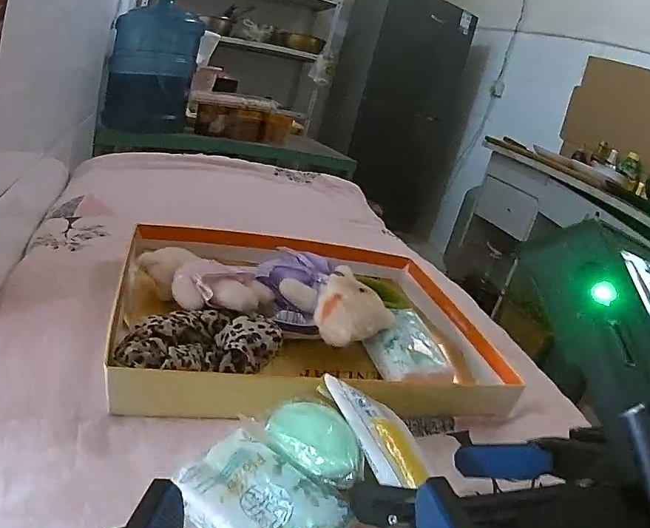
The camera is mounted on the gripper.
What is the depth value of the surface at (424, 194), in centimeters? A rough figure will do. About 273 cm
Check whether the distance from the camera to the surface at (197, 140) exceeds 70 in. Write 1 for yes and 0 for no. 0
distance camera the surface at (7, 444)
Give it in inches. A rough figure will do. About 7 in
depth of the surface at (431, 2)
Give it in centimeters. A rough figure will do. About 213 cm
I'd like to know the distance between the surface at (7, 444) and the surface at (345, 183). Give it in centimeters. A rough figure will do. About 82 cm
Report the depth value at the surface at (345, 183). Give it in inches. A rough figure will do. About 37 in
